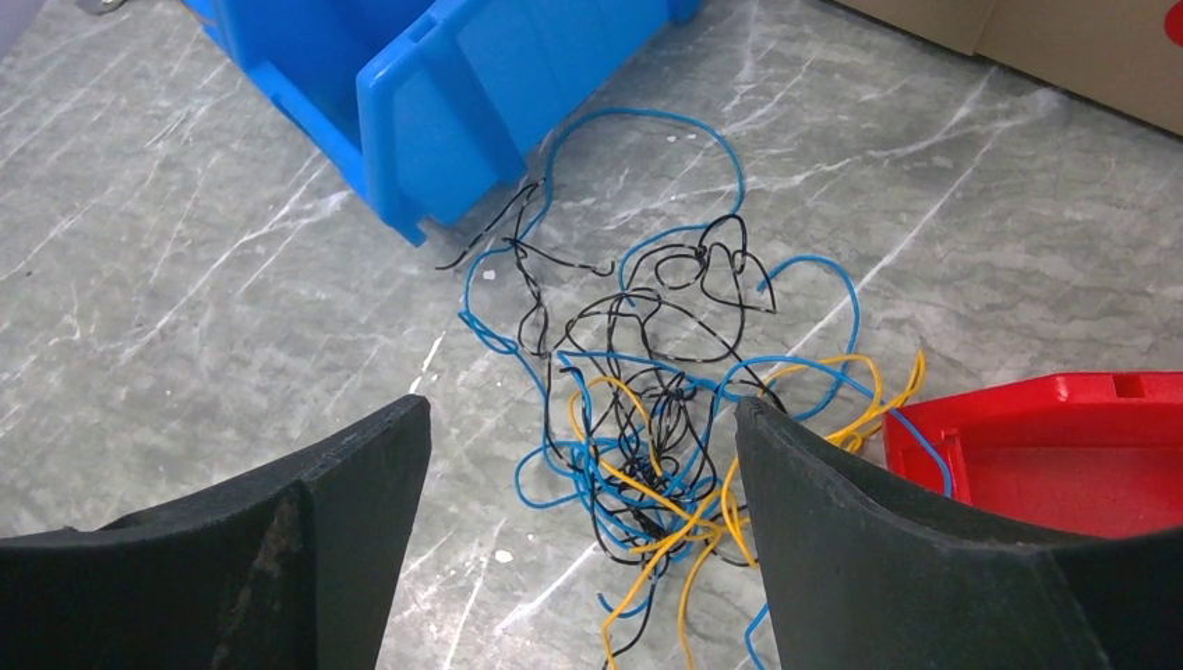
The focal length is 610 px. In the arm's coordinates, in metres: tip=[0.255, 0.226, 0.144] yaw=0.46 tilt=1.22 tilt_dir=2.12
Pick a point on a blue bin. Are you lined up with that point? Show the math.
Blue bin: pixel (424, 87)
Spot straight below the gripper: (665, 470)
Offset right in the picture ≈ -0.080 m
Offset up in the picture ≈ 0.146 m
Picture right, in the arm's axes = (cos(yaw), sin(yaw)) = (cos(0.46), sin(0.46)) = (0.896, 0.444)
Picture up, in the arm's axes = (-sin(yaw), cos(yaw)) = (-0.444, 0.896)
Move = offset right × picture right + offset up × picture up = -0.080 × (0.896, 0.444) + 0.146 × (-0.444, 0.896) = (-0.137, 0.095) m
Target = tip + move = (0.255, 0.226) + (-0.137, 0.095) = (0.118, 0.321) m
Distance to move = √((-0.137)² + 0.095²) = 0.167 m
Lined up (within 0.02 m)? 0.167 ≥ 0.02, so no
